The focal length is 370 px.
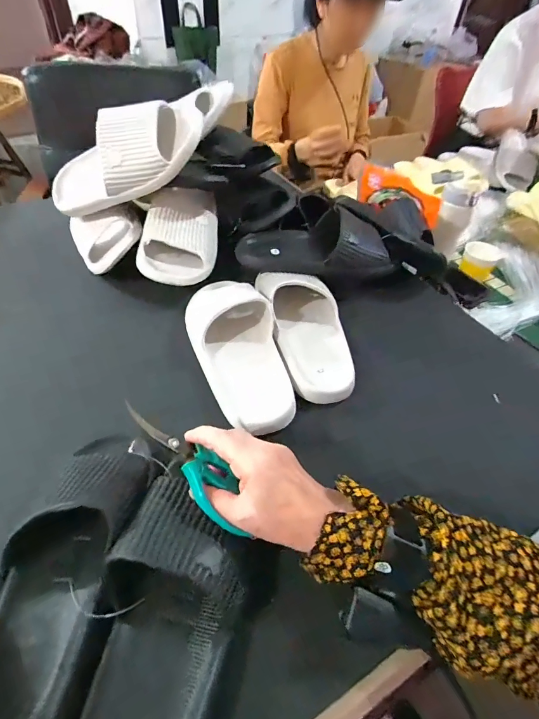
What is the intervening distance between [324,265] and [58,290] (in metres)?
0.44

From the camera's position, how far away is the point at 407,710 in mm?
510

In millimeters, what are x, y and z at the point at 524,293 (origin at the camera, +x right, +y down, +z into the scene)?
(562, -144, 820)

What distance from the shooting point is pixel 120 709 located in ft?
0.85

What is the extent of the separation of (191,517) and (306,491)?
9.7 cm

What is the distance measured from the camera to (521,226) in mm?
1090

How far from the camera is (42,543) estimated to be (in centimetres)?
31.5

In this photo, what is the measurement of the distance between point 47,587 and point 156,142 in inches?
19.49

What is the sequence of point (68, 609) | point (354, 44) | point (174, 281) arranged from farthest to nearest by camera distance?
point (354, 44)
point (174, 281)
point (68, 609)

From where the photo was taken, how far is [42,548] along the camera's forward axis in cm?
31.3

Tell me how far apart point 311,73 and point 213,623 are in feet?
4.50

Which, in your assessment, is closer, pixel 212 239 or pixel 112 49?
pixel 212 239

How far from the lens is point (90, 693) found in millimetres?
257

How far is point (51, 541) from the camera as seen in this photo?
1.039 ft

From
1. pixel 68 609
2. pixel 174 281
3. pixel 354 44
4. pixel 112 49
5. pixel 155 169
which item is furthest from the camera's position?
pixel 112 49

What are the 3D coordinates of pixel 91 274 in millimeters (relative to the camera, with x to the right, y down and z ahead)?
(-299, -142, 626)

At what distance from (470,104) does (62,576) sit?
250.7 centimetres

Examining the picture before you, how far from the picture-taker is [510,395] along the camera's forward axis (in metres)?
0.56

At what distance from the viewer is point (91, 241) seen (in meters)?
0.60

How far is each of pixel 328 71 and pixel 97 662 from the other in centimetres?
139.8

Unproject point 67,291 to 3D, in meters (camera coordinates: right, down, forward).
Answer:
(-0.330, -0.110, 0.608)
